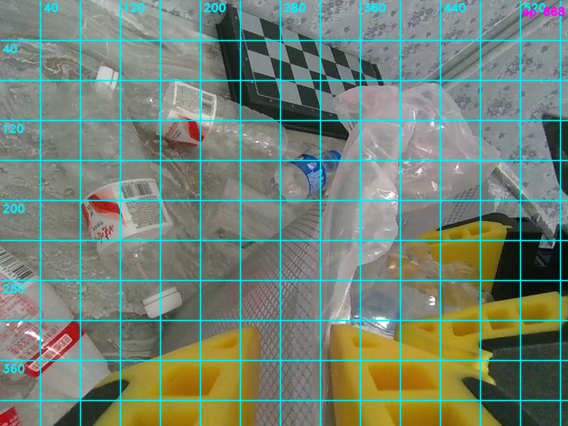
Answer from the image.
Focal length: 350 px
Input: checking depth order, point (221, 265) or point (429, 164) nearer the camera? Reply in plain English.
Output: point (429, 164)
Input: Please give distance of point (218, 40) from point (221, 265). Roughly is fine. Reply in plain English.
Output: approx 0.36 meters
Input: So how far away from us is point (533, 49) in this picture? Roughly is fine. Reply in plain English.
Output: It's about 0.68 meters away.
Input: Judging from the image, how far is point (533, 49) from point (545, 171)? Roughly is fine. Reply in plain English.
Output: Around 0.25 meters.
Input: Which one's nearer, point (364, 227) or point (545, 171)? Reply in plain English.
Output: Point (364, 227) sits closer.
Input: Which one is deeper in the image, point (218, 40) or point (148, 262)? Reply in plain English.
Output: Point (218, 40) is the more distant one.
